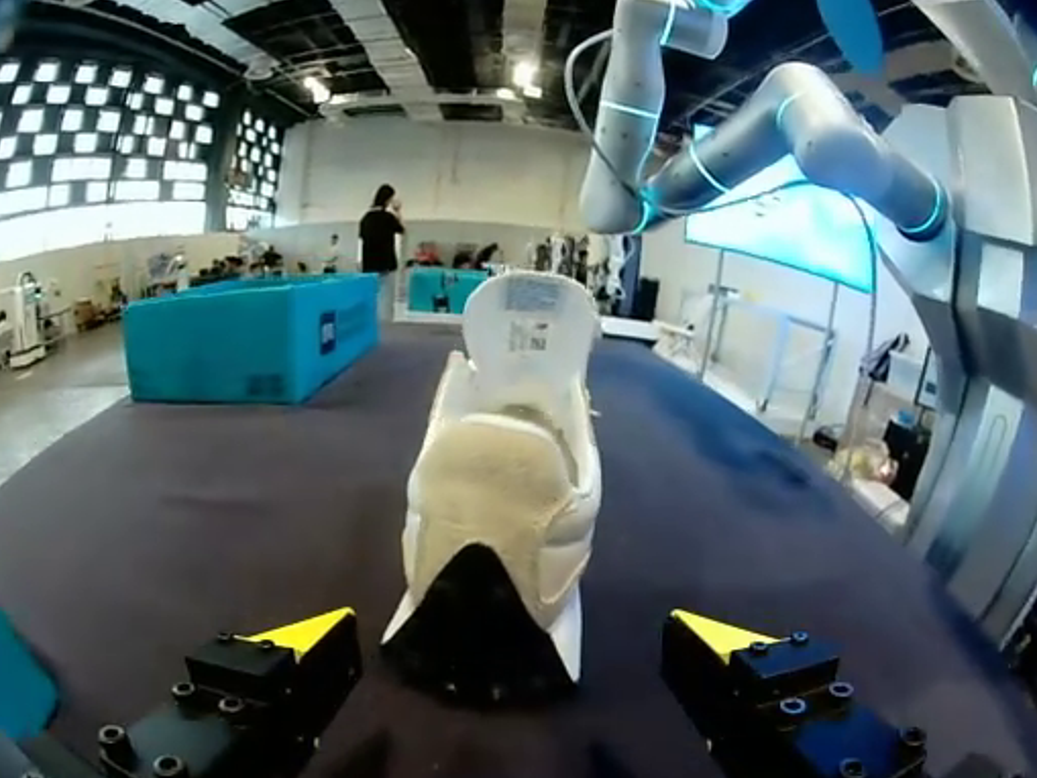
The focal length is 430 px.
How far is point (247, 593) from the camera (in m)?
0.200
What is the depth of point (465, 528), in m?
0.139
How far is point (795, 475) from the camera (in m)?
0.422
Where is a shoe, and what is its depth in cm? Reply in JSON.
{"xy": [504, 489], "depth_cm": 13.7}
